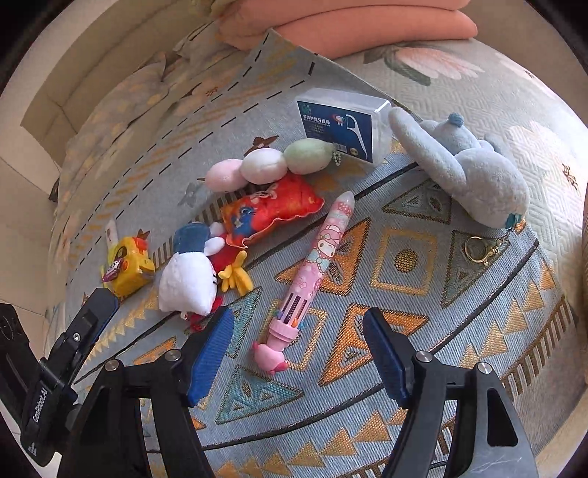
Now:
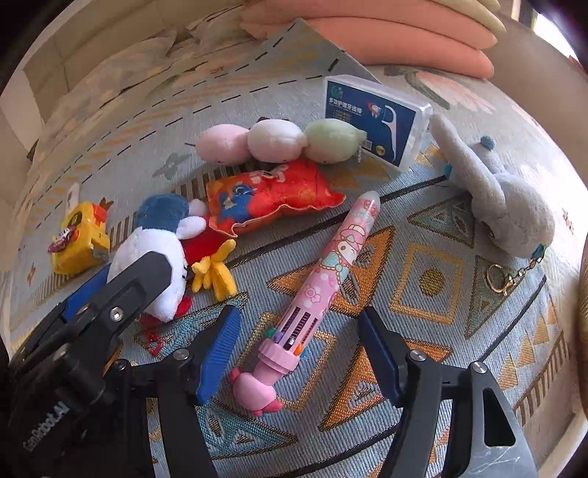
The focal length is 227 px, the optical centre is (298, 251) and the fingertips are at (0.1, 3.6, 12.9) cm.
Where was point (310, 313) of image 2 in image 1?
[300, 296]
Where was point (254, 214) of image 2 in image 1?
[257, 228]
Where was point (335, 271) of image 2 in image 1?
[316, 263]
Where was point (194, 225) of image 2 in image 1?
[216, 244]
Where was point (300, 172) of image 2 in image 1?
[287, 187]
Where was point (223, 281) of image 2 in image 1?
[242, 281]
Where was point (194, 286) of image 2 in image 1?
[223, 288]
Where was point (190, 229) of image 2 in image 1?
[214, 247]
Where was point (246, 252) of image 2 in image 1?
[257, 256]
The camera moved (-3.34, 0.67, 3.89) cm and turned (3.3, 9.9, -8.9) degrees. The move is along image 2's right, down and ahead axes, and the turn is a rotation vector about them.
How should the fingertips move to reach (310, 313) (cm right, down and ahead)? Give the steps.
Match in image 1: (300, 296)
Lens distortion: small
With the camera's turn undone = (300, 296) rotated by (-3.3, -9.9, 8.9) degrees = (252, 307)
Shift in x = 252 - 310 = -58 px
Pixels from centre = 252 - 298 = -46 px
Depth = (focal length × move right - pixels from centre × move ahead) / shift = (227 × (-3.34) - (-46) × 3.89) / (-58) = (-758.18 - (-178.94)) / (-58) = -579.24 / (-58) = 10.0 cm
Right of the camera = (x - centre x) × depth / focal length = (310 - 298) × 10.0 / 227 = 0.5 cm
Down from the camera = (y - centre y) × depth / focal length = (313 - 251) × 10.0 / 227 = 2.7 cm
From the fingertips = (right, down, depth) - fingertips = (0.5, 2.7, 10.0) - (0.1, 3.6, 12.9) = (0.4, -0.9, -2.9) cm
Would closing now pinch that exact spot? maybe
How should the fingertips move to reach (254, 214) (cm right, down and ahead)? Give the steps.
Match in image 1: (257, 228)
Lens distortion: small
With the camera's turn undone = (257, 228) rotated by (-3.3, -9.9, 8.9) degrees = (219, 231)
Shift in x = 219 - 254 = -35 px
Pixels from centre = 219 - 298 = -79 px
Depth = (focal length × move right - pixels from centre × move ahead) / shift = (227 × (-3.34) - (-79) × 3.89) / (-35) = (-758.18 - (-307.31)) / (-35) = -450.87 / (-35) = 12.9 cm
Right of the camera = (x - centre x) × depth / focal length = (254 - 298) × 12.9 / 227 = -2.5 cm
Down from the camera = (y - centre y) × depth / focal length = (214 - 251) × 12.9 / 227 = -2.1 cm
From the fingertips = (right, down, depth) - fingertips = (-2.5, -2.1, 12.9) - (0.1, 3.6, 12.9) = (-2.6, -5.7, 0.0) cm
Would closing now pinch that exact spot? no
